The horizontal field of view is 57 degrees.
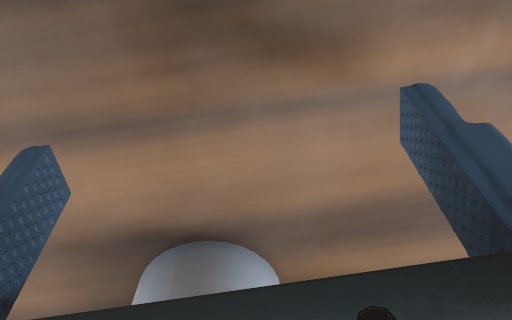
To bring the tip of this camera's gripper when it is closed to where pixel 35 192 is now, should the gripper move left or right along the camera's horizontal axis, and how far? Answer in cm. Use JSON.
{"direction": "left", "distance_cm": 5.5}

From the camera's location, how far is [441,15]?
0.557 feet

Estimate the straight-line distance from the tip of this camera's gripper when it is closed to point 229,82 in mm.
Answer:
37

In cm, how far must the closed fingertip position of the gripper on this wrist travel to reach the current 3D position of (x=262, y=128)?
4.1

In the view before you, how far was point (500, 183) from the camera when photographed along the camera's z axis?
96 millimetres

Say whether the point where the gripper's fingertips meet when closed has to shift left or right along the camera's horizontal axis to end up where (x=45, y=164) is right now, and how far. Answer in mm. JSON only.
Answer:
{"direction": "left", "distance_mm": 56}

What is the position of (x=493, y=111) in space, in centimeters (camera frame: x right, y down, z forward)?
(9.6, -2.0, 19.1)

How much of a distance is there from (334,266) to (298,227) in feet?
0.10

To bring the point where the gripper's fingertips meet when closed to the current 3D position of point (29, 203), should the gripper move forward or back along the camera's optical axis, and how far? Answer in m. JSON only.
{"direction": "back", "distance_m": 0.019}

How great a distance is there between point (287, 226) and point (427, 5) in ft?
0.36

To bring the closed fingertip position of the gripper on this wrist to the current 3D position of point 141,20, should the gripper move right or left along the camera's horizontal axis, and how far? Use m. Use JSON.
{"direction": "left", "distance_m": 0.031}

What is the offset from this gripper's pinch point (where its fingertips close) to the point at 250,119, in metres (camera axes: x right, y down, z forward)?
(0.007, -0.011, 0.037)

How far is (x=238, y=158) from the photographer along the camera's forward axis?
19.8 centimetres

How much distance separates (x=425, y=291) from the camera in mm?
61

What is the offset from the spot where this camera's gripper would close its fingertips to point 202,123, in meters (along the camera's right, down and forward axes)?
(-0.012, -0.009, 0.037)

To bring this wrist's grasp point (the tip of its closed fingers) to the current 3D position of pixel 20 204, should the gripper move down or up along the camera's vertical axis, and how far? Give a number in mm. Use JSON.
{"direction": "down", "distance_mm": 18}

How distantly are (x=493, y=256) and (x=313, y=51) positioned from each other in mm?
124

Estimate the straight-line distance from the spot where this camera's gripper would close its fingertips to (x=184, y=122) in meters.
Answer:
0.04

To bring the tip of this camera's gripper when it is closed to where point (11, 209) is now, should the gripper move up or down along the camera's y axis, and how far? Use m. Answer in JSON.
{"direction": "down", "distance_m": 0.019}

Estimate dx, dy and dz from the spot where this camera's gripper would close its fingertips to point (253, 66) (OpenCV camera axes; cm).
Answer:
(0.8, -3.0, 2.5)
